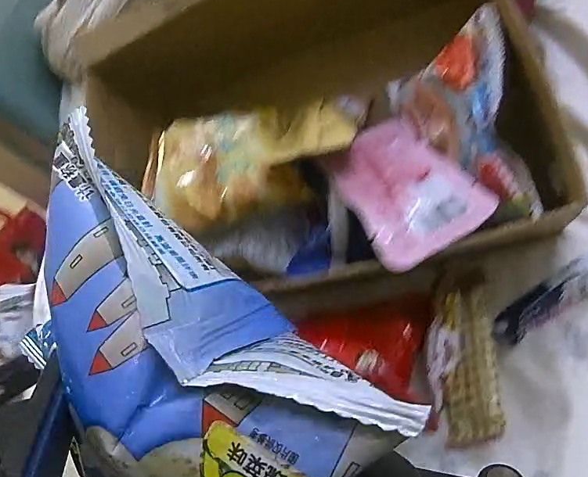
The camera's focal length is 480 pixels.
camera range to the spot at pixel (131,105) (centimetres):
35.3
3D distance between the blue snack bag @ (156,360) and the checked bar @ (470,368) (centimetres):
20.4
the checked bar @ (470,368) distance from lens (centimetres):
23.9
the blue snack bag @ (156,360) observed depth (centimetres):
8.0
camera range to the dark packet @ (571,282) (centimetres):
22.6
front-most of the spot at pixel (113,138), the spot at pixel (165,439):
spot at pixel (165,439)
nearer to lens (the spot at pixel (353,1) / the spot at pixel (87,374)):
spot at pixel (87,374)
